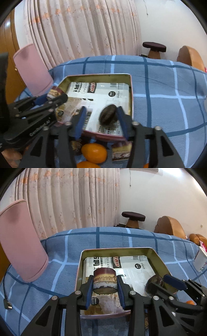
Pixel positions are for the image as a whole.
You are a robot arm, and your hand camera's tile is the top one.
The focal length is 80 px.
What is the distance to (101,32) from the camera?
101.2cm

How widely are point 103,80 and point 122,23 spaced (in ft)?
5.608

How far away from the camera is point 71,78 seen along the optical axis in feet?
0.807

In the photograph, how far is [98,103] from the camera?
19.3 centimetres

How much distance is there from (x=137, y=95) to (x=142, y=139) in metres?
0.156

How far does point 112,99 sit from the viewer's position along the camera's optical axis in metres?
0.195

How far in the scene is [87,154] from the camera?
0.280 ft

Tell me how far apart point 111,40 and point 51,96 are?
4.464 ft

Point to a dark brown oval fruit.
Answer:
(108, 113)

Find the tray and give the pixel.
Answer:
(130, 90)

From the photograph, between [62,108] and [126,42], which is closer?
[62,108]

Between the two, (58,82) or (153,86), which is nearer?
(153,86)

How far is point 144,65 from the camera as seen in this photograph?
0.203 meters

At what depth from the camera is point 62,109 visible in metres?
0.195

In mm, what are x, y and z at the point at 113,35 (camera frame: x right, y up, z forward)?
(227, 948, 1189)

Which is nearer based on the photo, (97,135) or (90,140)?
(97,135)

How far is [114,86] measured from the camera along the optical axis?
0.721ft

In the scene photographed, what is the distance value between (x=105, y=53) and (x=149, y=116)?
1.286 m

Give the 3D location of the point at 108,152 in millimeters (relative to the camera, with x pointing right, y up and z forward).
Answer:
(13, -110, 103)

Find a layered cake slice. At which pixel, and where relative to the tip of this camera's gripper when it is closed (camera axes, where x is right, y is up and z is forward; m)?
(121, 150), offset (0.027, -0.048, -0.048)
